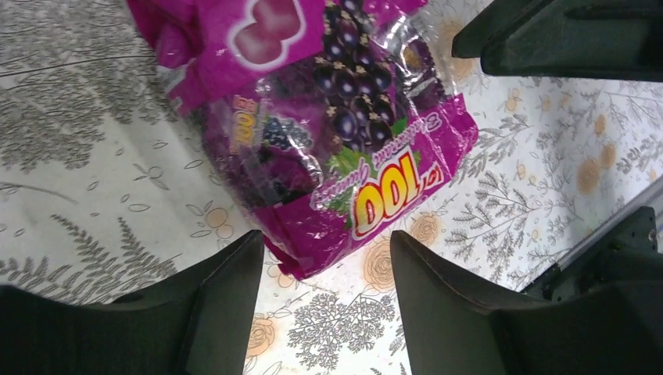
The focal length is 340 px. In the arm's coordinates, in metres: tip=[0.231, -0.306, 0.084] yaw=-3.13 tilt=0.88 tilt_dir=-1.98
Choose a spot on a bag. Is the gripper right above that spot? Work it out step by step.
Bag: at (302, 80)
Going straight down, the gripper lands at: (328, 233)
Error right in the picture ≈ -0.009 m
Error up in the picture ≈ 0.066 m
Picture right, in the arm's axes = (cos(yaw), sin(yaw)) = (cos(-3.13), sin(-3.13)) = (-1.000, -0.012)
Picture up, in the arm's axes = (-sin(yaw), cos(yaw)) = (0.012, -1.000)
Move = error right × picture right + error up × picture up = -0.009 × (-1.000, -0.012) + 0.066 × (0.012, -1.000) = (0.010, -0.066) m
Goal = tip + move = (0.231, -0.306) + (0.010, -0.066) = (0.241, -0.372) m
Length of the move = √(0.010² + (-0.066)²) = 0.067 m
Lined up (within 0.02 m)? 0.067 ≥ 0.02, so no
